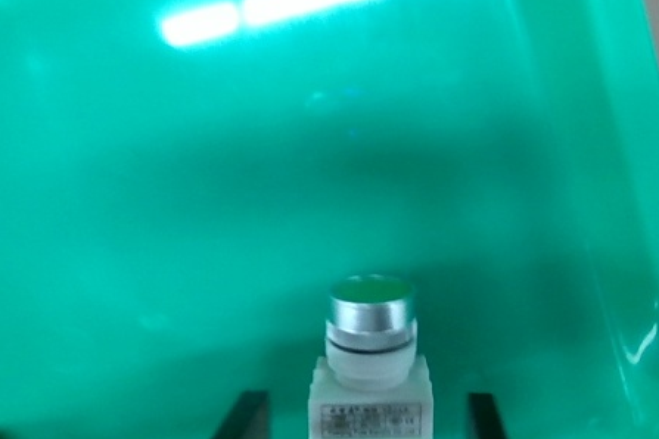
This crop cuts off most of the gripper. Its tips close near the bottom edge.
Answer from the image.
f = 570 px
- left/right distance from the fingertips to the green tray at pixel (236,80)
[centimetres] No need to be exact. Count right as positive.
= -4
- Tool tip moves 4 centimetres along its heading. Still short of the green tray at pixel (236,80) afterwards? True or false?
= False
